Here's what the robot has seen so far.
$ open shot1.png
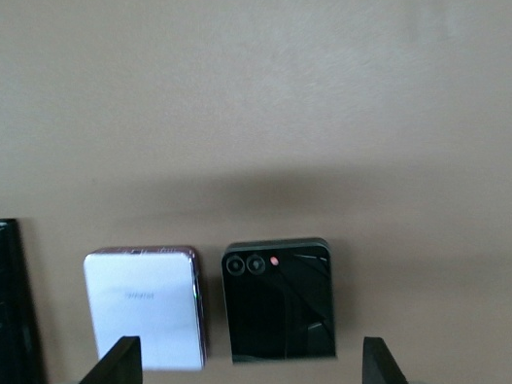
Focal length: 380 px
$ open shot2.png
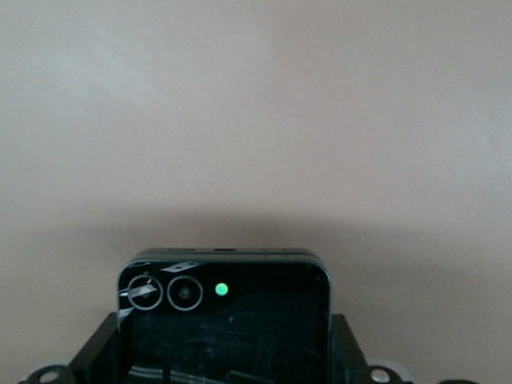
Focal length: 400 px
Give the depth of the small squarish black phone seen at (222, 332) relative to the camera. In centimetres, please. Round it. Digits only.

14

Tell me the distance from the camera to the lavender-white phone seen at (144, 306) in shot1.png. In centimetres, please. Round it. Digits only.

25

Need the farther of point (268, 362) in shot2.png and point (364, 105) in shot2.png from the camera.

point (364, 105) in shot2.png

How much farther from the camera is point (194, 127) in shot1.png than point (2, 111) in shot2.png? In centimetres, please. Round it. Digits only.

4

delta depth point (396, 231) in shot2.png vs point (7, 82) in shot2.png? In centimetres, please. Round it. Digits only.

3

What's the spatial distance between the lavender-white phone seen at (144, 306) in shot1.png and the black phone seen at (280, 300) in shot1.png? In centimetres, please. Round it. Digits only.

9

